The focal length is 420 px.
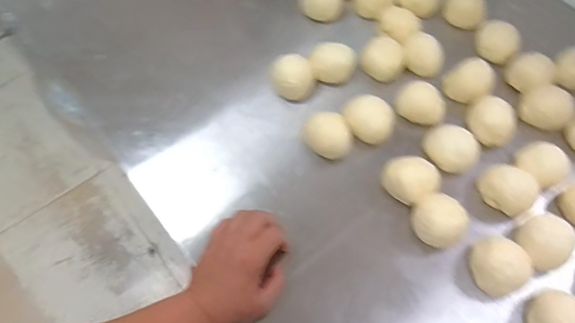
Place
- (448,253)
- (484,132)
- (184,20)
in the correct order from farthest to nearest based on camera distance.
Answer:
(184,20) > (484,132) > (448,253)

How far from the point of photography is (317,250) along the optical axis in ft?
1.541

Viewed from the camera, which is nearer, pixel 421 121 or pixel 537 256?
pixel 537 256

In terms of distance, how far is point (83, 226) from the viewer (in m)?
1.414

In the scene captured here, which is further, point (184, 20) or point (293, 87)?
point (184, 20)

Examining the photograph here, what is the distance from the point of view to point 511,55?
596 millimetres

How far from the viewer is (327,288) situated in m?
0.454

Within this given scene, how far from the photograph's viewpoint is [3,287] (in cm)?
132.8

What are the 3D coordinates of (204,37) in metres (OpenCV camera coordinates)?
(-0.123, -0.184, 0.624)

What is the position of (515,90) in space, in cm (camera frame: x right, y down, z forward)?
(32.0, -10.0, 58.4)

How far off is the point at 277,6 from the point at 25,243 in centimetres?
122.7

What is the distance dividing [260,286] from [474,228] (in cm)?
26.9

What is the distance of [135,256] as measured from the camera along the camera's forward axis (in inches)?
53.84

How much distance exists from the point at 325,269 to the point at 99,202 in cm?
121.1

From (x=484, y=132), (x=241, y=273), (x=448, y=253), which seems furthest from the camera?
(x=484, y=132)

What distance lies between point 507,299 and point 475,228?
0.279 feet

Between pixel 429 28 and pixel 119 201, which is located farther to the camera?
pixel 119 201

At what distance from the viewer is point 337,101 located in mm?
586

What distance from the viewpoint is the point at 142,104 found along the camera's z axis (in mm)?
553

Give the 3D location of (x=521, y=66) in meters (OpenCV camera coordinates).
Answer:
(0.326, -0.132, 0.579)

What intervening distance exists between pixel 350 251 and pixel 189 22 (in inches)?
16.20

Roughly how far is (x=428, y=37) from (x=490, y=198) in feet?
0.799

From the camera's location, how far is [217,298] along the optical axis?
406 mm
